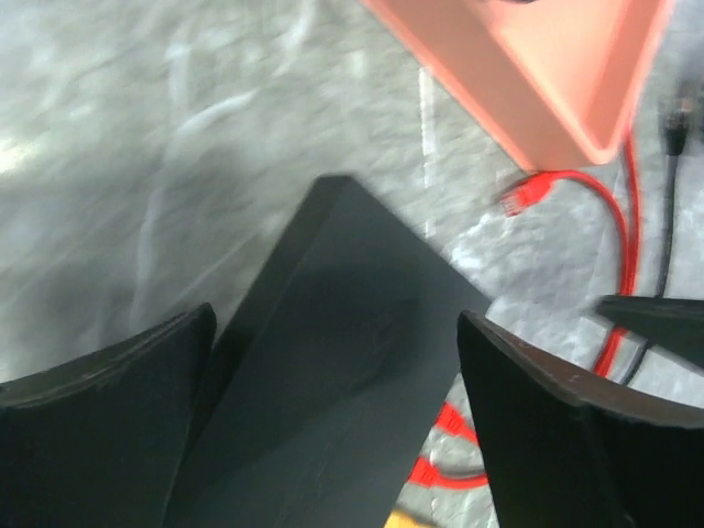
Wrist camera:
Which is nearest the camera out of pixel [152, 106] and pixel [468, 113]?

Pixel [152, 106]

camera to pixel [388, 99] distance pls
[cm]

18.6 centimetres

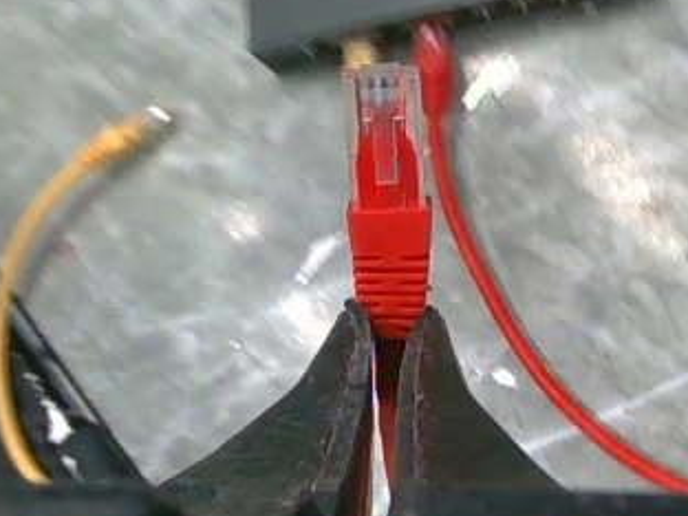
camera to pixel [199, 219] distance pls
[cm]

37.0 centimetres

